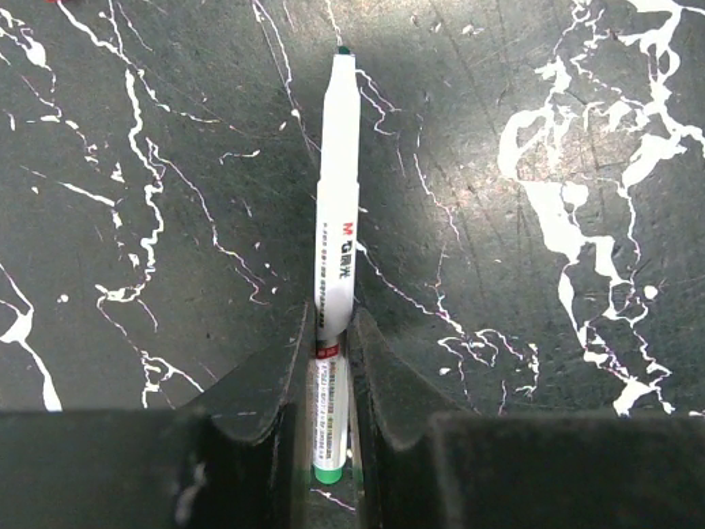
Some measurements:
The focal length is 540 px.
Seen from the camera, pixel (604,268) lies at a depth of seven inches.
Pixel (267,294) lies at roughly seven inches from the camera.
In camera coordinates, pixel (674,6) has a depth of six inches.
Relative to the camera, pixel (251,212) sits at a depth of seven inches.
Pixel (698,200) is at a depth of six inches.
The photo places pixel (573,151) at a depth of six inches.
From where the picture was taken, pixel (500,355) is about seven inches away.
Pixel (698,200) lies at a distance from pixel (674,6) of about two inches.
